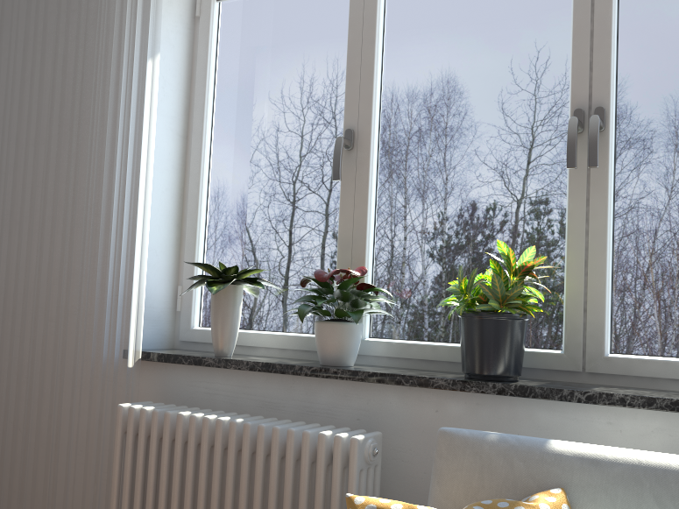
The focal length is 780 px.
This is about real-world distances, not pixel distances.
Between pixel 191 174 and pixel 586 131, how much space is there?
4.80 feet

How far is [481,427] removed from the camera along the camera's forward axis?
2.06 meters

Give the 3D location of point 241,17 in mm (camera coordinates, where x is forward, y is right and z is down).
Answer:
(2941, -371, -895)

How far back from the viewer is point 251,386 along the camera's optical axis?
2448 millimetres

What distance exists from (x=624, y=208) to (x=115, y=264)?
1.66 metres

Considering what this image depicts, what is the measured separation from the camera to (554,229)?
2.27 m

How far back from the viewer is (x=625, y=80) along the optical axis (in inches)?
86.7

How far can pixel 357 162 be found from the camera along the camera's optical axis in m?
2.58

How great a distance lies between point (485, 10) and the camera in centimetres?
244

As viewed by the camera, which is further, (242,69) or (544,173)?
(242,69)

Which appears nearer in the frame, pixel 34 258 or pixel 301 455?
pixel 301 455

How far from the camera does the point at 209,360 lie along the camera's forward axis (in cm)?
250

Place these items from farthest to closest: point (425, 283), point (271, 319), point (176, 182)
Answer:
point (176, 182) → point (271, 319) → point (425, 283)

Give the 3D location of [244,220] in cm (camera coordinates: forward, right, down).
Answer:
(285, -35, -12)

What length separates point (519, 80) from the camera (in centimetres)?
236

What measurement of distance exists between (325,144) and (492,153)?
2.00 feet

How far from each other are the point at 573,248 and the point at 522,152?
1.12ft

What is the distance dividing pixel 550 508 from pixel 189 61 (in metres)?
2.17

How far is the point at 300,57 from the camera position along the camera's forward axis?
2.79 meters

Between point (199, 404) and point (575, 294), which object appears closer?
point (575, 294)

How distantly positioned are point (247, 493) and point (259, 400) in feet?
1.11

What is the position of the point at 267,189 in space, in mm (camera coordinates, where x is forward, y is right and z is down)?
(2804, -259, -234)

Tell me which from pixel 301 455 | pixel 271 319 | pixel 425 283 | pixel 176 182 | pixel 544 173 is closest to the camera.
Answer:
pixel 301 455
